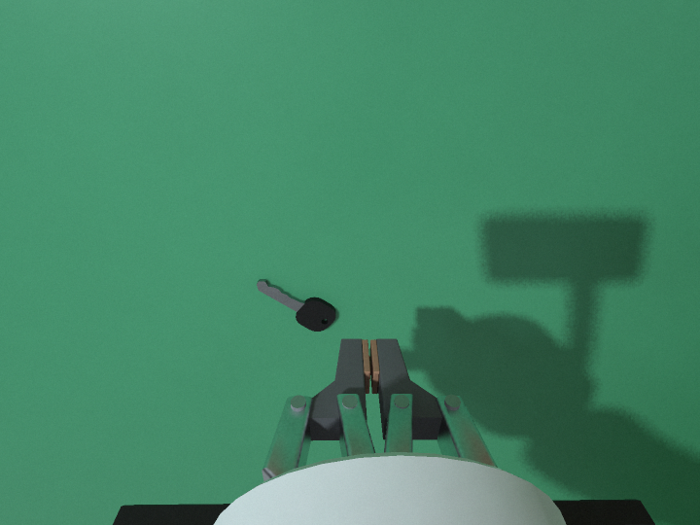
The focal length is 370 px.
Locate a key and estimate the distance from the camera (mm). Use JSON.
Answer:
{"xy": [303, 309], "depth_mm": 219}

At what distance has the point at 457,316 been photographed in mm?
229

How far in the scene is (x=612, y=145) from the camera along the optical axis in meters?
0.175

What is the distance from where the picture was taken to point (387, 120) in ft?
0.546

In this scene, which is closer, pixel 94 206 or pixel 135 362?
pixel 94 206

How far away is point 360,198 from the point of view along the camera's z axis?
0.612 ft

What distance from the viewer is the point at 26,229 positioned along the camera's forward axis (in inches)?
7.56

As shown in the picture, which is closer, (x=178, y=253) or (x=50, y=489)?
(x=178, y=253)

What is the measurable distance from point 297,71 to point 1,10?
0.112m

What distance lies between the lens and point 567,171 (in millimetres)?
181

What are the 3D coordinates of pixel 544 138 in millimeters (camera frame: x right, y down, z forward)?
(90, -57, 172)

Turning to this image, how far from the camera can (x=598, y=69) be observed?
0.516 feet

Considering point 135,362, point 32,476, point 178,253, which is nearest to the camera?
point 178,253

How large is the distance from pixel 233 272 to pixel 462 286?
130mm

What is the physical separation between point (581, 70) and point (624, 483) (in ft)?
1.212

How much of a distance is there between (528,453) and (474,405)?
0.279ft

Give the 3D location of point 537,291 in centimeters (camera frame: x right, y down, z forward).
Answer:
(11.0, 1.7, 22.0)

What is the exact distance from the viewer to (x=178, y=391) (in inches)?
10.27
